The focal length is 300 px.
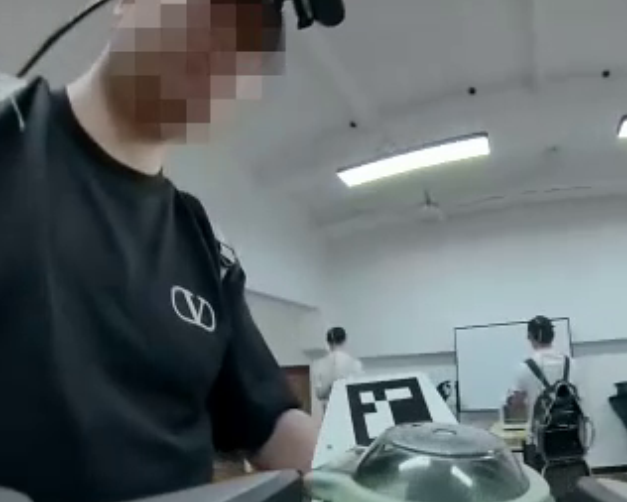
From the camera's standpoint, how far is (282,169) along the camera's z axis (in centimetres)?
362.2

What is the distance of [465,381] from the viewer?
2.64 metres

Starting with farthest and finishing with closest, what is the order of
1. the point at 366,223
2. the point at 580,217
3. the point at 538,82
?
the point at 366,223 → the point at 580,217 → the point at 538,82

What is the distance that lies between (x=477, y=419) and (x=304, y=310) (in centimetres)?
271.9

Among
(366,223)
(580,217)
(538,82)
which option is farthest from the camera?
(366,223)

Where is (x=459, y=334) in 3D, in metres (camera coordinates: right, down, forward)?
(1.527, 0.860, 2.855)

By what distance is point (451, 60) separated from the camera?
2077 mm

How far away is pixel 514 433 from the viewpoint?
5.456ft

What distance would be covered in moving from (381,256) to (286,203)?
54.83 inches

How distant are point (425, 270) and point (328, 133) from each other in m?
1.87

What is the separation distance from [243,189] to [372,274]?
1.85 meters

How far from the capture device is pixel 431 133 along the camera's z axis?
2743 mm

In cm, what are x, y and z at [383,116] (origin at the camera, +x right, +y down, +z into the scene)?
(55.8, -123.9, 271.0)

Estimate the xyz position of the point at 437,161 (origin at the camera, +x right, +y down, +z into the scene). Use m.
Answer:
(0.907, -0.737, 2.248)

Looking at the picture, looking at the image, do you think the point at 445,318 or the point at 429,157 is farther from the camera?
the point at 445,318

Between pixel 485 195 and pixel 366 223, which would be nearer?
pixel 485 195

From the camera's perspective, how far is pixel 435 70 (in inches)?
86.20

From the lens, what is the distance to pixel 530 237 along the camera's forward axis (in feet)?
9.20

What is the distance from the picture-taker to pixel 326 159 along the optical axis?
3.37 m

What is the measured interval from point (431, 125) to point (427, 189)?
0.94 m

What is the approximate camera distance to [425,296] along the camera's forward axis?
3388mm

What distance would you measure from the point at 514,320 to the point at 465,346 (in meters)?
0.64

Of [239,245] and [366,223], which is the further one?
[366,223]
